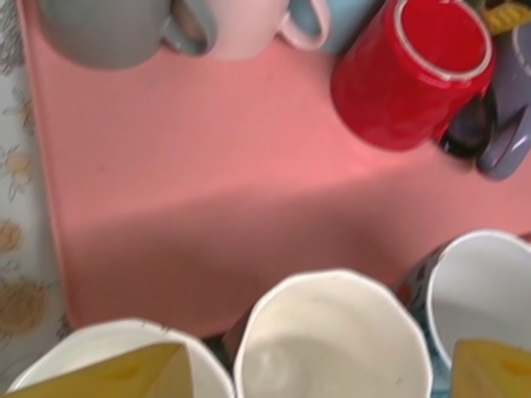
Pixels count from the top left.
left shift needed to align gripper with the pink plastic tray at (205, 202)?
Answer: yes
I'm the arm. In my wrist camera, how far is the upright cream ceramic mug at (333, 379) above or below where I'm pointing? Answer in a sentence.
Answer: Go 6.5 inches down.
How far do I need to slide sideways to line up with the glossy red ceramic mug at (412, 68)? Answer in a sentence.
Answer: That's 2.3 inches right.
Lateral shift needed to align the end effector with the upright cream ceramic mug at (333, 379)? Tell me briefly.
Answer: Estimate: 0.4 inches right.
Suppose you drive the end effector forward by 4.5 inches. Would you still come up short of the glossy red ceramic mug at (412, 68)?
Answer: yes
